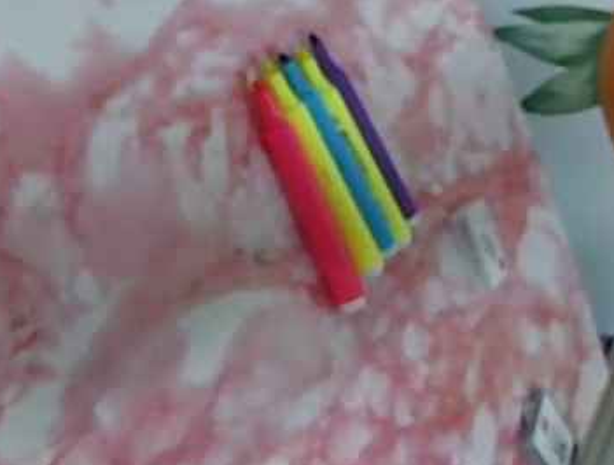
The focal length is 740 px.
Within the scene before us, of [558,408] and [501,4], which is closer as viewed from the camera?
[558,408]

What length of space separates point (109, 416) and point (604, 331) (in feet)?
1.953

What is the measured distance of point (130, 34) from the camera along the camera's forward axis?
1.006 feet

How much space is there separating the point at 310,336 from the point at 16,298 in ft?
0.510

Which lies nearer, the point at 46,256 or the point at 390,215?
the point at 46,256

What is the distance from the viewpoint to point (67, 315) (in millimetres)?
262

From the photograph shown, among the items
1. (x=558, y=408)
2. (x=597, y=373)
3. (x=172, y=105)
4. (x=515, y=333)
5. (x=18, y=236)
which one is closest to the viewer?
(x=18, y=236)

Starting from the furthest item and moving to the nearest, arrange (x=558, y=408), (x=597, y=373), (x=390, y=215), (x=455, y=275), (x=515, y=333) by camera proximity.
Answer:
1. (x=597, y=373)
2. (x=558, y=408)
3. (x=515, y=333)
4. (x=455, y=275)
5. (x=390, y=215)

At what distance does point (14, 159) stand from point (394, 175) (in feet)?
0.727

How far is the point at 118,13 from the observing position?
30.3 cm

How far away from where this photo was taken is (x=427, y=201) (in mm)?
464

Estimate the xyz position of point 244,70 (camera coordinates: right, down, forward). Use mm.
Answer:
(-31, -78, 358)

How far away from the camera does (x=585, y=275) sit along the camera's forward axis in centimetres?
71.1

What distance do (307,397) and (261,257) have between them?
70 mm

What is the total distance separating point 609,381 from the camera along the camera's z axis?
25.83 inches

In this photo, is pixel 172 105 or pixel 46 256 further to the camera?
pixel 172 105

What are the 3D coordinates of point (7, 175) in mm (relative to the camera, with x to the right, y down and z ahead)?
(-109, -20, 253)

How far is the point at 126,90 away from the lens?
30.1cm

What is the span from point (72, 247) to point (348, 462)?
0.179 metres

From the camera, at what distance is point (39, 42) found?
270mm

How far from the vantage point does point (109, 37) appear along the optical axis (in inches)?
11.74

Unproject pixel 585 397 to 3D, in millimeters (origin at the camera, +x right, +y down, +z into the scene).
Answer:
(240, 146, 606)

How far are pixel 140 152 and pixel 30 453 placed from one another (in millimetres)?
130
